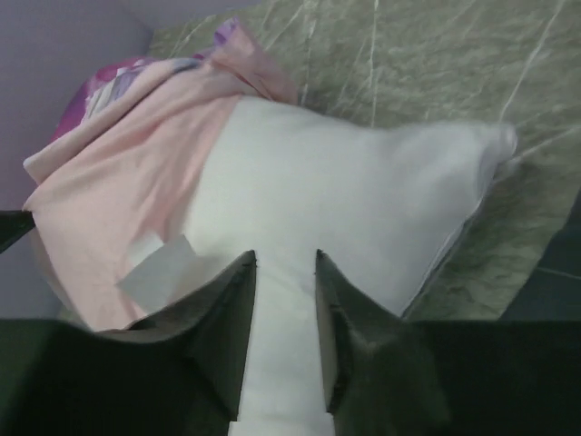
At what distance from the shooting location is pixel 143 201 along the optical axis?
0.287m

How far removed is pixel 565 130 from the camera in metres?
0.327

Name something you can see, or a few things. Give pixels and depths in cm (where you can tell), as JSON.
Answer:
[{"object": "white pillow", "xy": [363, 182]}, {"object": "white label", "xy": [156, 268], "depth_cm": 26.3}]

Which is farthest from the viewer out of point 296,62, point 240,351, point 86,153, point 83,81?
point 83,81

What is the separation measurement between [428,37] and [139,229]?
1.274ft

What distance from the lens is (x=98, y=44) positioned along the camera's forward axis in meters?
0.721

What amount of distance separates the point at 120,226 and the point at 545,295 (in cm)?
34.9

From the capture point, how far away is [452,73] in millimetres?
398

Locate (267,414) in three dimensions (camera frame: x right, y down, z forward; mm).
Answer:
(-21, 138, 247)

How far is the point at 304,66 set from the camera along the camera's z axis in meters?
0.520

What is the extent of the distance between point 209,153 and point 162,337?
9.99 inches

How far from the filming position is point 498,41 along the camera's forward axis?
37.9 centimetres

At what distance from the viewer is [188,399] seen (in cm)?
6.4

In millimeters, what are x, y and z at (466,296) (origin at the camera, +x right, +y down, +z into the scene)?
(159, 76, 336)

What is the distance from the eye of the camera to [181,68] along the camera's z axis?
329 mm

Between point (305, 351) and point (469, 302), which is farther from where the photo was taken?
point (469, 302)

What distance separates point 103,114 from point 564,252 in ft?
1.364

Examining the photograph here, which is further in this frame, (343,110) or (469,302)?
(343,110)
